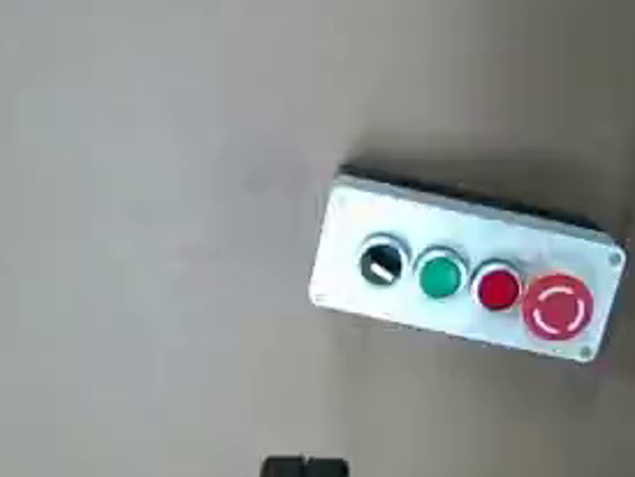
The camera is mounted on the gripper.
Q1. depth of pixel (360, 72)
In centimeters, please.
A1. 54

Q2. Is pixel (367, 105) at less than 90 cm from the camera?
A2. Yes.

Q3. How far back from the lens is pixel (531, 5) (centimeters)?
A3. 53

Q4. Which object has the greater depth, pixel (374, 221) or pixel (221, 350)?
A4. pixel (221, 350)

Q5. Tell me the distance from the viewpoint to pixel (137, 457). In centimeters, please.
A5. 62

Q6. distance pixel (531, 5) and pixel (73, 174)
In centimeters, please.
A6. 30

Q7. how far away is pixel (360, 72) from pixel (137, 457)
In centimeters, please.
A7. 30

